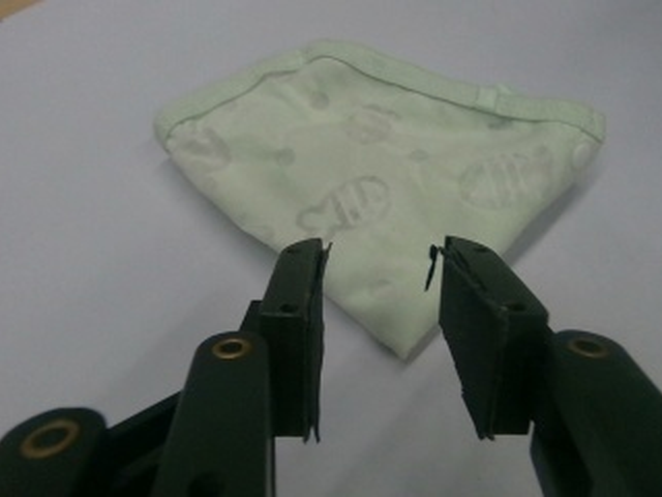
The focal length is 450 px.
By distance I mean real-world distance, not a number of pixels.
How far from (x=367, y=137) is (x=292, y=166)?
31mm

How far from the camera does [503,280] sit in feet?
0.266

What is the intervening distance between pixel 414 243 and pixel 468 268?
6.1cm

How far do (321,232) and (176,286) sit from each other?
0.056 meters

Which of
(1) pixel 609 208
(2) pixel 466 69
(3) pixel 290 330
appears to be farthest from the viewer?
(2) pixel 466 69

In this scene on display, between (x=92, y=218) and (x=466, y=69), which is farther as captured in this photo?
(x=466, y=69)

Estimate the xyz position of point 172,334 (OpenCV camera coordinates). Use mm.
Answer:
(-53, 29, 152)

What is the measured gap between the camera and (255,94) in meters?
0.191

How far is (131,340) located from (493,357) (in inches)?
4.83

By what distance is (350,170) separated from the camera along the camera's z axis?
165mm

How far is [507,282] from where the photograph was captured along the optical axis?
3.17 inches

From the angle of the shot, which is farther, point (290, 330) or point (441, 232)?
point (441, 232)

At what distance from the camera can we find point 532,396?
0.243 feet

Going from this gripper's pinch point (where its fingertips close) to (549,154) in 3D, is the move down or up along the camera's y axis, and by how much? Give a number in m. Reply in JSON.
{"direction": "up", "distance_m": 0.040}

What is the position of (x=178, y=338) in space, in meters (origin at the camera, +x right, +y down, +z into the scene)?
(-0.051, 0.030, 0.151)

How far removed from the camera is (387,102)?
0.611ft

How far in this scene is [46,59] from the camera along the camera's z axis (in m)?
0.243

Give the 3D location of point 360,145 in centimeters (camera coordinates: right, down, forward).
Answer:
(1.1, -3.9, 17.1)

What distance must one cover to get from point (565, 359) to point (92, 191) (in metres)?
0.187

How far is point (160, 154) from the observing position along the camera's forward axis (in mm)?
199

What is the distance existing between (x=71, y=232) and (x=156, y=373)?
0.074 metres

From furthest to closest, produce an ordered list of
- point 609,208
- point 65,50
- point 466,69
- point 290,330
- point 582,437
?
1. point 65,50
2. point 466,69
3. point 609,208
4. point 290,330
5. point 582,437

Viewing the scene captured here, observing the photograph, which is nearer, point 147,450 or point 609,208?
point 147,450

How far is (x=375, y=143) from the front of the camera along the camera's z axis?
0.171 m

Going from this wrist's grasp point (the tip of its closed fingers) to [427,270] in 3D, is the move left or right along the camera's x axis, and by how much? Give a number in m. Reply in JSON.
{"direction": "right", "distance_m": 0.020}

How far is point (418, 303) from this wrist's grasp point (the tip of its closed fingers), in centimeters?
3.3

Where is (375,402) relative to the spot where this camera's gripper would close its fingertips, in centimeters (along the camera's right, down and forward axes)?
(0.2, 3.9, 2.2)
